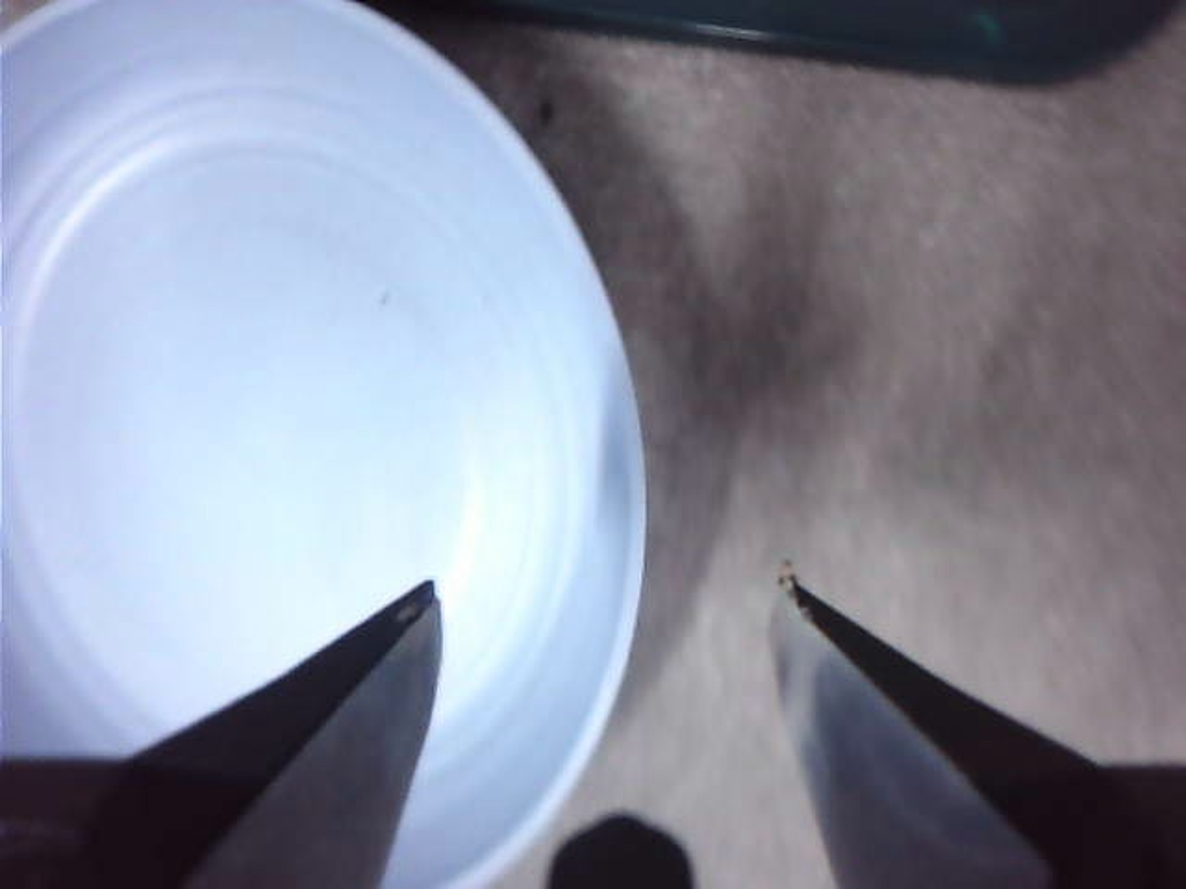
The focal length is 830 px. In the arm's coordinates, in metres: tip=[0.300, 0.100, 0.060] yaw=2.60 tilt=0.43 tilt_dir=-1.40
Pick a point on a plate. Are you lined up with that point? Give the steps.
Plate: at (319, 378)
Spot straight below the gripper: (682, 575)
Error right in the picture ~ -0.083 m
Error up in the picture ~ 0.040 m
Picture right, in the arm's axes = (cos(yaw), sin(yaw)) = (cos(2.60), sin(2.60)) = (-0.857, 0.516)
Picture up, in the arm's axes = (-sin(yaw), cos(yaw)) = (-0.516, -0.857)
Move = error right * picture right + error up * picture up = -0.083 * (-0.857, 0.516) + 0.040 * (-0.516, -0.857) = (0.050, -0.077) m
Goal = tip + move = (0.300, 0.100) + (0.050, -0.077) = (0.350, 0.023) m
Distance to move = sqrt(0.050**2 + (-0.077)**2) = 0.092 m
Lined up (within 0.02 m)? 0.092 >= 0.02, so no
